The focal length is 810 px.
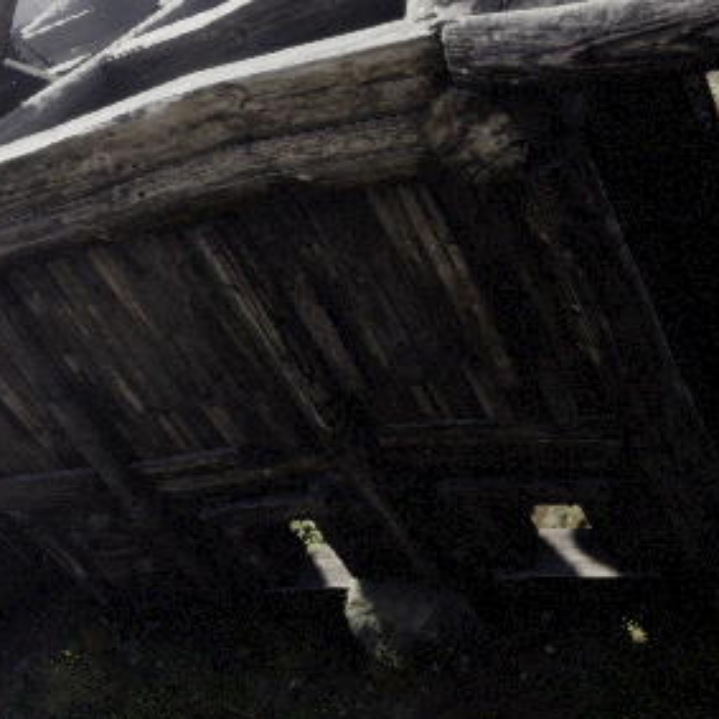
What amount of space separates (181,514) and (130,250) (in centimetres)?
302

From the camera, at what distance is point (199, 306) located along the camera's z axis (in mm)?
6266

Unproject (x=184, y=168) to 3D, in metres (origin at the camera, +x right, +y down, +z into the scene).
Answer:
(-1.13, -1.28, 5.40)

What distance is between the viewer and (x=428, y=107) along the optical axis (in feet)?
14.7

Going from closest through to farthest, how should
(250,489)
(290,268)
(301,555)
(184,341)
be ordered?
(290,268) → (184,341) → (250,489) → (301,555)

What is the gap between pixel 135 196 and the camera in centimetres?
565

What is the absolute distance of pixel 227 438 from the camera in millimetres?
7254

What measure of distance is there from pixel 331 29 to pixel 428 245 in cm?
293

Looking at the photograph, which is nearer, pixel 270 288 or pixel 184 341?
pixel 270 288

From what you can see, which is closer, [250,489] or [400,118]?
[400,118]

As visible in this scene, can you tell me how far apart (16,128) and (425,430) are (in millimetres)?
4265

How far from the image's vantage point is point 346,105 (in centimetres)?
468

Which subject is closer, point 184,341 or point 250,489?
point 184,341

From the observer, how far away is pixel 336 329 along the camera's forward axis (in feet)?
19.3

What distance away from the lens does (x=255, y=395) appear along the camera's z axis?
22.2 feet

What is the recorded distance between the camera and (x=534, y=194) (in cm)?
454

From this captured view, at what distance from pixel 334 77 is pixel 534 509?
515 centimetres

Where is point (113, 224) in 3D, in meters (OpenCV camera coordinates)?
(-1.69, -0.98, 5.87)

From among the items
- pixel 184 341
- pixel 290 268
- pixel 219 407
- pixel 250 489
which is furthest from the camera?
pixel 250 489

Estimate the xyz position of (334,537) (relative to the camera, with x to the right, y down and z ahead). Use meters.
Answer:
(-0.18, 1.54, 7.58)

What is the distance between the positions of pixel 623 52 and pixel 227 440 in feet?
15.6

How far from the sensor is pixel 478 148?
14.5 feet

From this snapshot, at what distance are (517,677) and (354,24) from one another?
222 inches
